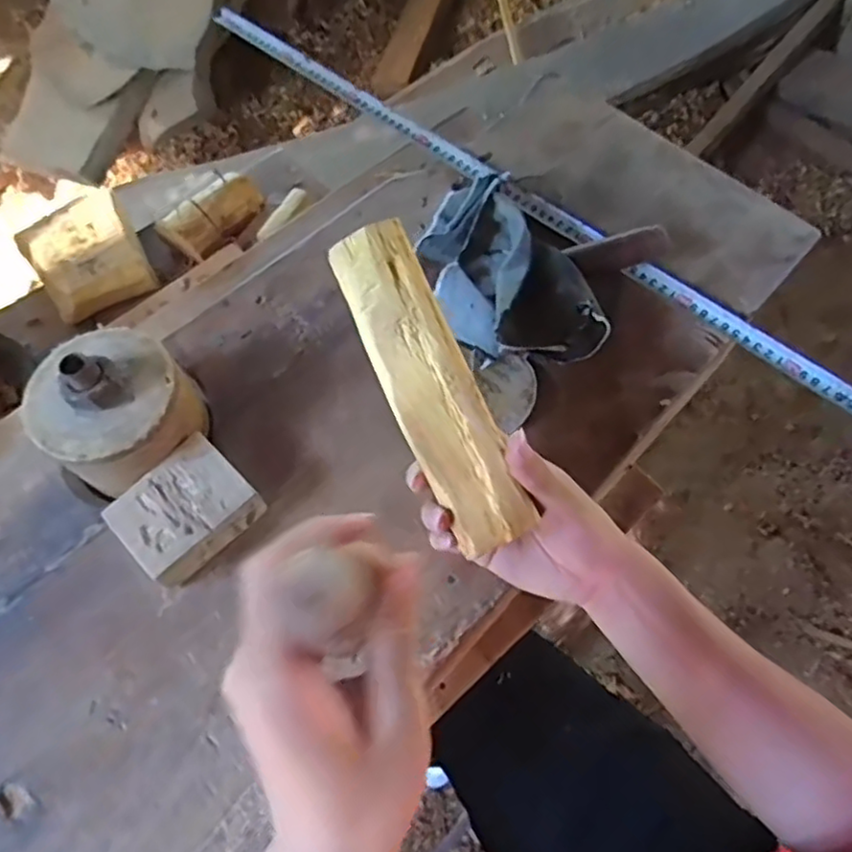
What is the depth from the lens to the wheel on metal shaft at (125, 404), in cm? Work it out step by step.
Edges: (43, 454), (177, 361)
Real size across the line of sight ~ 11.4 cm
Size in the image = sqrt((177 - 43)**2 + (454 - 361)**2) = 163 px
Focal length ~ 650 px
Depth = focal length * real size / size in the image = 650 * 11.4 / 163 = 45.5 cm
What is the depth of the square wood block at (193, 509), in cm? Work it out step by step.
Edges: (133, 558), (235, 468)
Real size across the line of sight ~ 9.5 cm
Size in the image = sqrt((235 - 133)**2 + (558 - 468)**2) = 136 px
Depth = focal length * real size / size in the image = 650 * 9.5 / 136 = 45.4 cm
